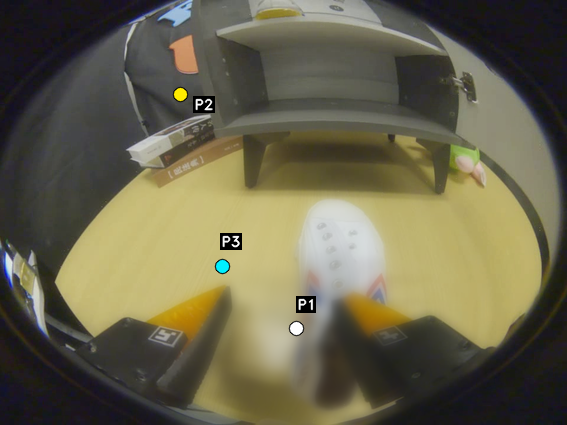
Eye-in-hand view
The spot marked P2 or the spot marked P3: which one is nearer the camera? the spot marked P3
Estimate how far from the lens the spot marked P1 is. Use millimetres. 137 mm
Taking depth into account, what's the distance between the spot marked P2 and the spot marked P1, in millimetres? 994 mm
